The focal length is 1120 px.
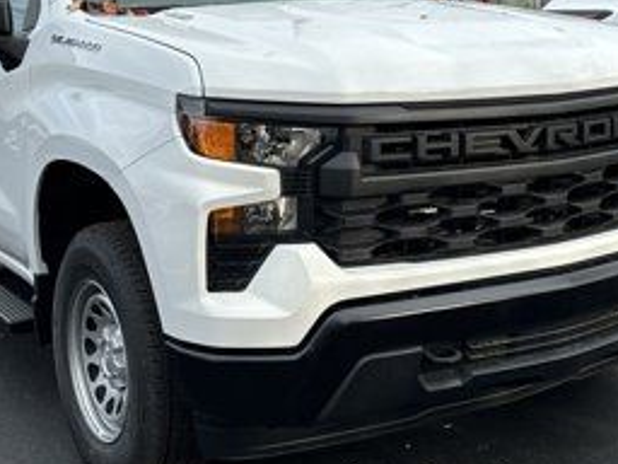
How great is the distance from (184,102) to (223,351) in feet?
2.18

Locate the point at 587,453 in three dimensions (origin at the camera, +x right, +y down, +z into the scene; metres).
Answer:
(0.95, 0.74, 3.87)

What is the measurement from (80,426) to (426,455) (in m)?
1.16

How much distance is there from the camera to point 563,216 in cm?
327

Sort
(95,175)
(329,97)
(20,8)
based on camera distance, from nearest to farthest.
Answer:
(329,97), (95,175), (20,8)

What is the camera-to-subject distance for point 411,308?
9.66 ft

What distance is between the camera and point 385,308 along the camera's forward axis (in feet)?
9.62

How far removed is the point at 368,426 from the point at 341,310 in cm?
36

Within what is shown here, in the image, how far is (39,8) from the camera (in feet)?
13.2

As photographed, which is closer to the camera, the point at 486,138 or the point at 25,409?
the point at 486,138

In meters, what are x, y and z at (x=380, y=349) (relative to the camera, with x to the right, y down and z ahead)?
(0.18, 0.30, 2.92)

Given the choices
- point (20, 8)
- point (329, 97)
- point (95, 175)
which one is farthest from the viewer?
point (20, 8)

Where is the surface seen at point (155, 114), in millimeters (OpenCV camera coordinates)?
(-426, -327, 3102)

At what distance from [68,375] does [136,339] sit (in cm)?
65

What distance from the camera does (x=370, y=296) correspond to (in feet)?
9.63

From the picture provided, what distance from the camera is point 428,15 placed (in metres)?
3.75

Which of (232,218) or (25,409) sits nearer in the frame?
(232,218)

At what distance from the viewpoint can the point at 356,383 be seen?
2931 millimetres

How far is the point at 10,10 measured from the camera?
13.0ft

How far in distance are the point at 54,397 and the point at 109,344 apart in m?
0.99

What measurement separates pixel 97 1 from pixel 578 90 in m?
1.73

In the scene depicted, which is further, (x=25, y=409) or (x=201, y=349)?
(x=25, y=409)

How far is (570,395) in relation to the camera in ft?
14.2
